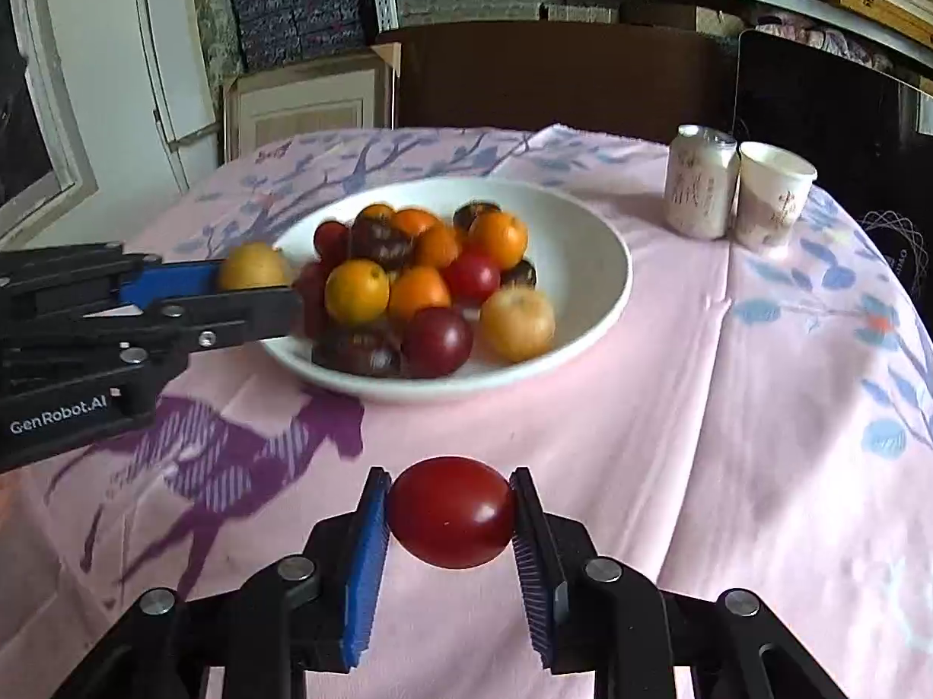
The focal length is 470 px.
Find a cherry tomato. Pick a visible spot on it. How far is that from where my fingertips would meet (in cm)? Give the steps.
Where the fingertips would meet: at (455, 493), depth ≈ 12.9 cm
Cherry tomato: at (450, 513), depth ≈ 10.3 cm
Ahead = object depth - fingertip depth = 10.3 - 12.9 = -2.6 cm
Right of the fingertips ≈ -0.1 cm
Down from the fingertips ≈ -0.3 cm
Straight-line distance = sqrt(ahead^2 + right^2 + down^2) = sqrt((-2.6)^2 + (-0.1)^2 + (-0.3)^2) = 2.6 cm
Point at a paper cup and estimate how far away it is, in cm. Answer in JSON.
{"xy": [772, 195], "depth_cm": 29.6}
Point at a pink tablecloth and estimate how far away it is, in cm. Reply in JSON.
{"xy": [714, 453], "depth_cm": 20.7}
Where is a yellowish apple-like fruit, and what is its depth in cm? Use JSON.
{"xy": [516, 323], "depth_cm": 24.4}
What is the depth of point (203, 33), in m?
1.11
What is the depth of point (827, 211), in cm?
38.0
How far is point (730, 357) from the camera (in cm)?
25.4
